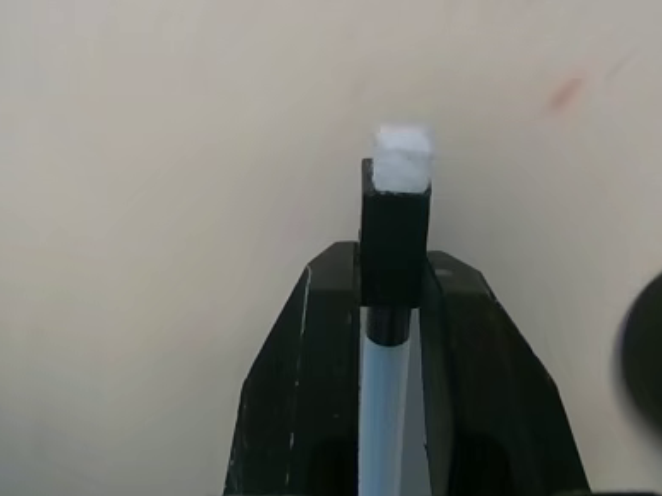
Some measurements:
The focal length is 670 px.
Q1. What's the distance from my viewpoint to the spot at pixel column 420, row 51?
A1. 6.6 in

Q2. How far away from the viewer does the spot at pixel column 202, row 130 sit?
A2. 6.4 in

Q3. How much is the distance from the spot at pixel column 526, row 130 to the spot at pixel column 596, row 89?
A3. 0.9 in

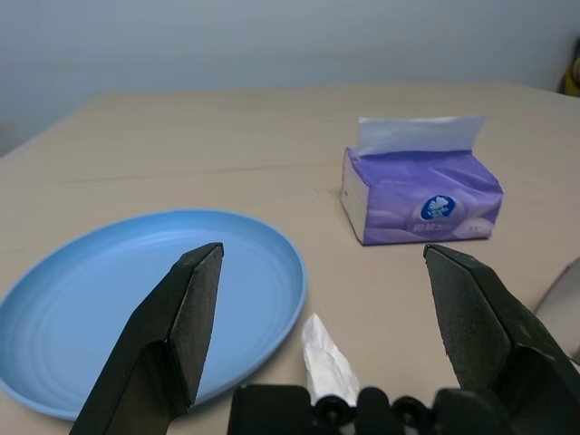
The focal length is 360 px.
Q4. What's the distance from my viewpoint to the spot at pixel column 20, row 148?
A4. 22.2 in

Q5. How far away from the viewer does the spot at pixel column 234, row 145 sit?
A5. 21.8 in

Q6. How much is the distance from the spot at pixel column 234, row 145 to the spot at pixel column 268, row 71?
A6. 31.0 in

